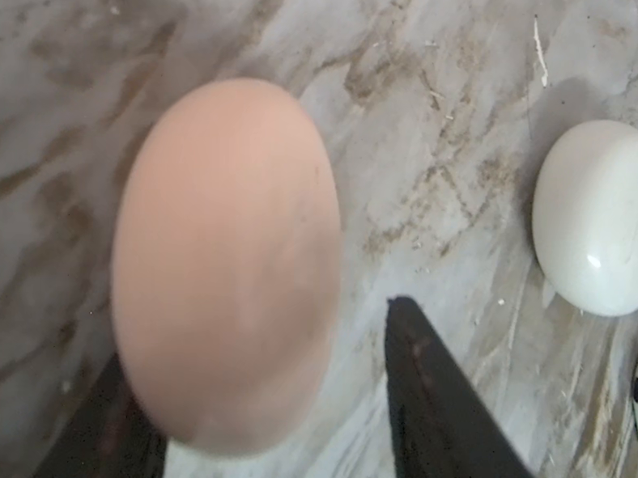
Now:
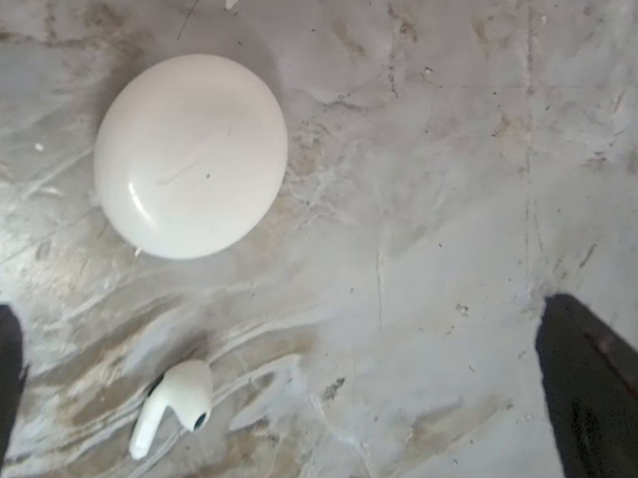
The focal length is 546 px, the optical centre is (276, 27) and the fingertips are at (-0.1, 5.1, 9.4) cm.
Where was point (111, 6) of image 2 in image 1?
[488, 158]
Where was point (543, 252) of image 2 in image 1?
out of view
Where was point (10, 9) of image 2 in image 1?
[440, 224]
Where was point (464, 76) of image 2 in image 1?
out of view
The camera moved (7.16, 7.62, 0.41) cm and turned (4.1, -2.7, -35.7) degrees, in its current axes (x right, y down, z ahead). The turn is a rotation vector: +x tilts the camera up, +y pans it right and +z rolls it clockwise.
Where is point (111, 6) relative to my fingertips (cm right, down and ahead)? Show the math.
Match in image 1: (488, 158)
Lens distortion: small
Without the rotation = (488, 158) rotated by (-4.1, 2.7, 35.7) degrees = (388, 312)
Parallax in y = 312 - 6 = 306 px
Pixels from centre = 312 - 27 = 285 px
Depth = (focal length * move down - pixels from centre * move ahead) / parallax = (546 * 7.62 - 285 * 0.41) / 306 = (4160.52 - 116.85) / 306 = 4043.67 / 306 = 13.2 cm
Right of the camera = (x - centre x) * depth / focal length = (111 - 276) * 13.2 / 546 = -4.0 cm
Down from the camera = (y - centre y) * depth / focal length = (6 - 27) * 13.2 / 546 = -0.5 cm
From the fingertips = (right, down, depth) - fingertips = (-4.0, -0.5, 13.2) - (-0.1, 5.1, 9.4) = (-3.9, -5.6, 3.8) cm
Between the fingers? no
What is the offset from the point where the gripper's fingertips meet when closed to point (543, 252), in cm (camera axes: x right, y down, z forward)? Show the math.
Match in image 1: out of view, so can't triangulate
Estimated depth ≈ 23.0 cm
Right of the camera ≈ 11.3 cm
Down from the camera ≈ 8.8 cm
From the fingertips = (right, down, depth) - fingertips = (11.3, 8.8, 23.0) - (-0.1, 5.1, 9.4) = (11.4, 3.7, 13.6) cm
Between the fingers? no
